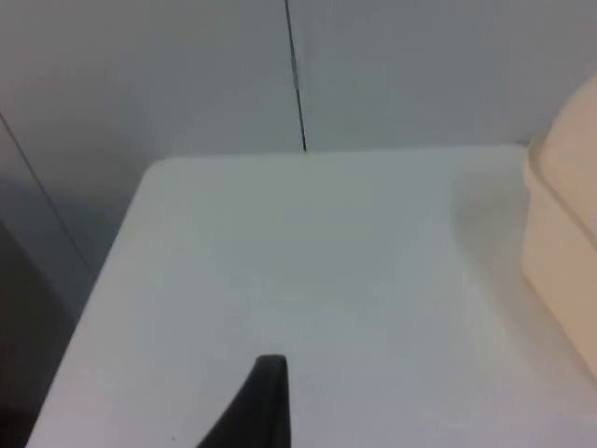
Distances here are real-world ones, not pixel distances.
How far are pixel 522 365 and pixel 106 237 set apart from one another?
0.669 metres

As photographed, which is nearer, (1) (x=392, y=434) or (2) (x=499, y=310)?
(1) (x=392, y=434)

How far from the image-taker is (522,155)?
702mm

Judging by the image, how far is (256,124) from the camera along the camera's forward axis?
0.743 m

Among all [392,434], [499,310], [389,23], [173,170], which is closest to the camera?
[392,434]

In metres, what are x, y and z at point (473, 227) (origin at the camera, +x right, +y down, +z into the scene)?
(0.185, -0.008, 0.622)

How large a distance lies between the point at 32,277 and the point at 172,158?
0.376 m

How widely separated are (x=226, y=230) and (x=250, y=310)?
0.408 ft

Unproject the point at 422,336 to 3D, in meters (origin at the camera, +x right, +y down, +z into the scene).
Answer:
(0.110, 0.094, 0.528)

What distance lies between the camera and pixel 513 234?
0.609 m

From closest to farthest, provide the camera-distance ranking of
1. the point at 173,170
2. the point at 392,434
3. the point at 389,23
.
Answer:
1. the point at 392,434
2. the point at 389,23
3. the point at 173,170

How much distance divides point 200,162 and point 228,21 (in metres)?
0.189

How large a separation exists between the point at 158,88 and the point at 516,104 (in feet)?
1.437

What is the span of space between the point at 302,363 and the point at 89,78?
44.2cm

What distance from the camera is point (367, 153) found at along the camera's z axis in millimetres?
736

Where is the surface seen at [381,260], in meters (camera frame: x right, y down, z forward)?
(0.084, 0.028, 0.599)

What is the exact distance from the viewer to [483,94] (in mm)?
694

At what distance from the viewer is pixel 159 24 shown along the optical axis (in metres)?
0.647

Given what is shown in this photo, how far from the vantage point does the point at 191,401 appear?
0.501m

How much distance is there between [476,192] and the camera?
66.1 cm

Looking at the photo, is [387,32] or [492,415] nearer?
[492,415]

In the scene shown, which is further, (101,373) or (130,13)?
(130,13)

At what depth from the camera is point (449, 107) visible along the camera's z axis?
71.0 cm
